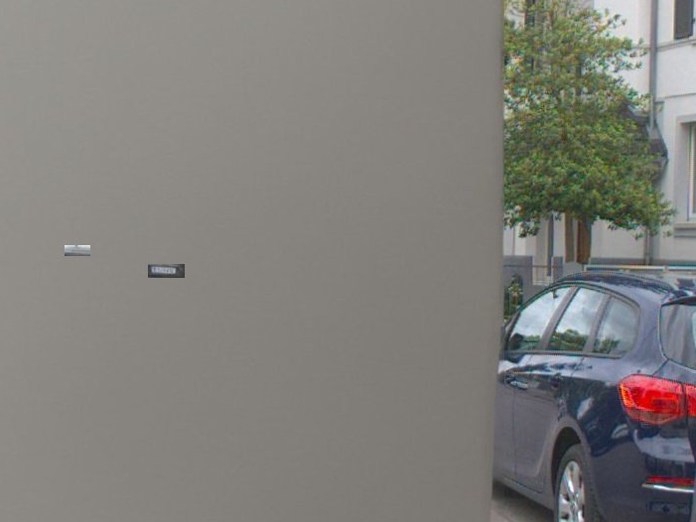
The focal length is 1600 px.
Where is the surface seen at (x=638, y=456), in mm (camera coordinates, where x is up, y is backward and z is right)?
(-875, -7741, 1360)

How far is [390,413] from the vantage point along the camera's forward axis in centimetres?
1550

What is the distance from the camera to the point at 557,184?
90.3 ft

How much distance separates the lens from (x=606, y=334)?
343 inches

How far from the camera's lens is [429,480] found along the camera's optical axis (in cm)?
1120

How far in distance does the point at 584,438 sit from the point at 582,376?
12.3 inches

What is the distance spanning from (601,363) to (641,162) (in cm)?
2040

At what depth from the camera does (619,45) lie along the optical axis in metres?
28.3

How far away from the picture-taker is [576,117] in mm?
27723

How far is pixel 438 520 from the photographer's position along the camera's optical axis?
31.8ft

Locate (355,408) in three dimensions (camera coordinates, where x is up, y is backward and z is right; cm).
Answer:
(-138, -1587, 7)

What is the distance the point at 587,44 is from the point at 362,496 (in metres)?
23.3

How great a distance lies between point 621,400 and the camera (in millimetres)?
7993

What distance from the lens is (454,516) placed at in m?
9.82

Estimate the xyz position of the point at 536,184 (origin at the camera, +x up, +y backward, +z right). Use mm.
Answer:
(1225, -27372, 3130)
